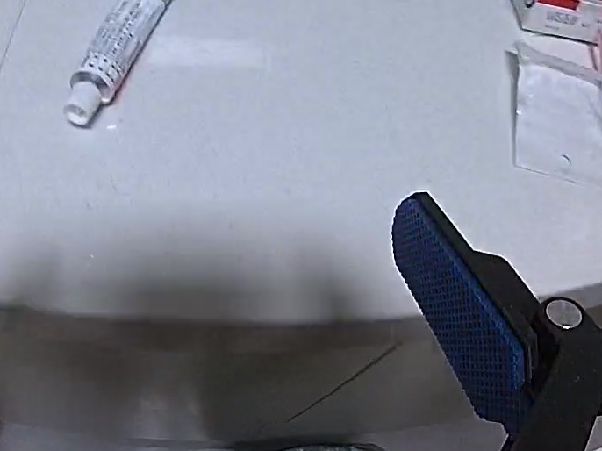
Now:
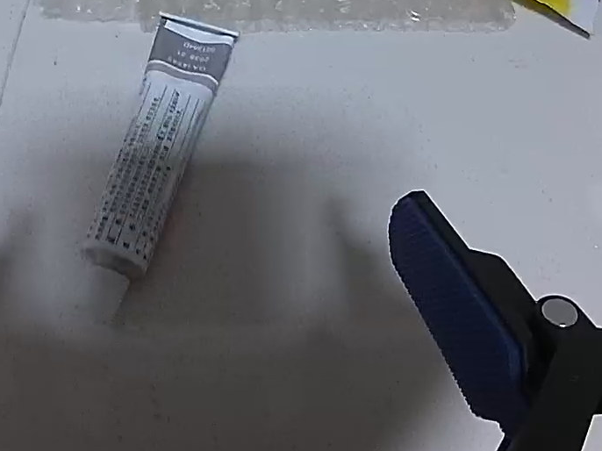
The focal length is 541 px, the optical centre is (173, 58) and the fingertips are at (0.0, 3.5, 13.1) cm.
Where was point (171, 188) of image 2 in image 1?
[133, 47]
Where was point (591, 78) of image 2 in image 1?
[465, 10]
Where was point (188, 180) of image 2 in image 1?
[144, 49]
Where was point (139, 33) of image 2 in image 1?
out of view
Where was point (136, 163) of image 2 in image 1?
[110, 32]
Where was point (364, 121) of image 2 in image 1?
[275, 30]
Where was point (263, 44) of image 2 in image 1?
out of view
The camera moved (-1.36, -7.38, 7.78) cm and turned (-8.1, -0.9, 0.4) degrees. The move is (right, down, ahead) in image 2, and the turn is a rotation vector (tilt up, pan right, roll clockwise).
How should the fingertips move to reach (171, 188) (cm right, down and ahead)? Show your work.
Match in image 1: (133, 47)
Lens distortion: small
With the camera's turn undone = (133, 47) rotated by (8.1, 0.9, -0.4) degrees = (141, -30)
Parallax in y = -30 − 188 = -218 px
Pixels from centre = -30 − 58 = -88 px
Depth = (focal length × move down − pixels from centre × move ahead) ÷ parallax = (541 × (-7.38) − (-88) × 7.78) ÷ (-218) = (-3992.58 − (-684.64)) ÷ (-218) = -3307.94 ÷ (-218) = 15.2 cm
Right of the camera = (x − centre x) × depth ÷ focal length = (171 − 173) × 15.2 ÷ 541 = -0.1 cm
Down from the camera = (y − centre y) × depth ÷ focal length = (188 − 58) × 15.2 ÷ 541 = 3.7 cm
From the fingertips = (right, down, depth) − fingertips = (-0.1, 3.7, 15.2) − (0.0, 3.5, 13.1) = (-0.1, 0.2, 2.1) cm
Would closing now pinch that exact spot? no
